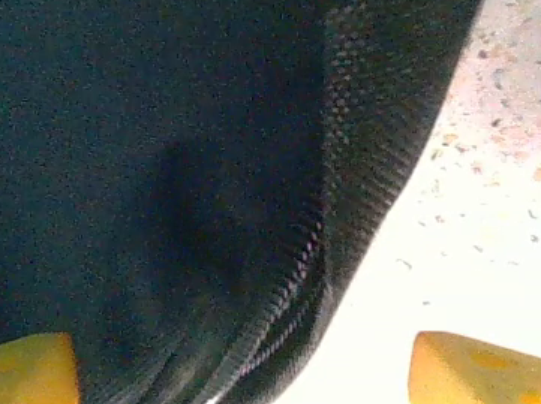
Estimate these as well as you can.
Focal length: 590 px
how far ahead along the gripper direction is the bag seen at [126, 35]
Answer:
7.1cm
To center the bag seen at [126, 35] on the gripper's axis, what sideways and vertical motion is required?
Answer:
2.7cm left / 3.3cm up
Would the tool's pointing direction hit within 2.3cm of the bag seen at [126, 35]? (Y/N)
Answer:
N
